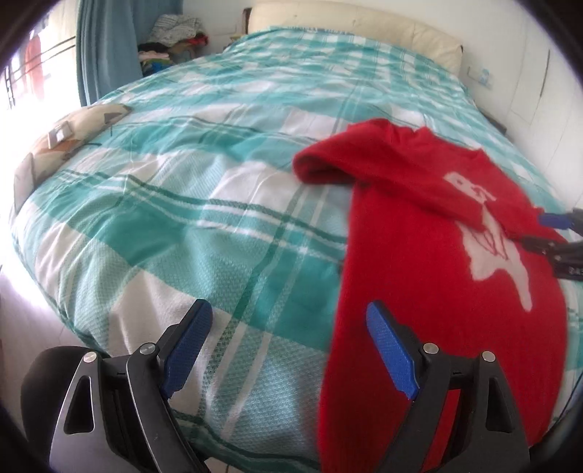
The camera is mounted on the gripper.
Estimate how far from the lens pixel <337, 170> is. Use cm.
Somewhere near 21.8 cm.
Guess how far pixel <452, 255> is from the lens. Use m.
Estimated at 0.157 m.
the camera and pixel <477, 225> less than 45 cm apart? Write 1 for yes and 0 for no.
1
